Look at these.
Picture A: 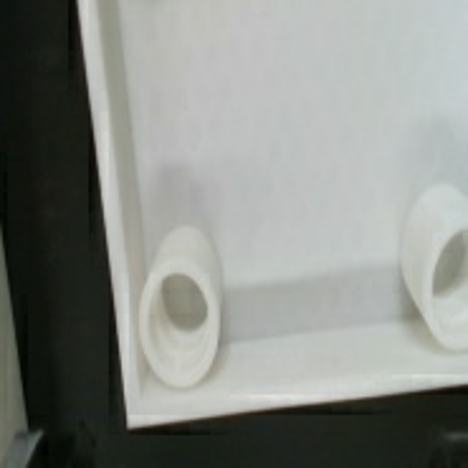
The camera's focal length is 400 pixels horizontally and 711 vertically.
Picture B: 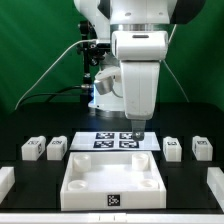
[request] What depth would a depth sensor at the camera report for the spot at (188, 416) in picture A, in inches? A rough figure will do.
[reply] 7in.
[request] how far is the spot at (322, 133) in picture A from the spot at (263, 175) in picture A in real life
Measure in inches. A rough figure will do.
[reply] 1in.
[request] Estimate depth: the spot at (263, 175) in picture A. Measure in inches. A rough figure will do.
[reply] 7in.
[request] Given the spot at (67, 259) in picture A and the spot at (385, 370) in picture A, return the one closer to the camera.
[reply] The spot at (385, 370) in picture A.
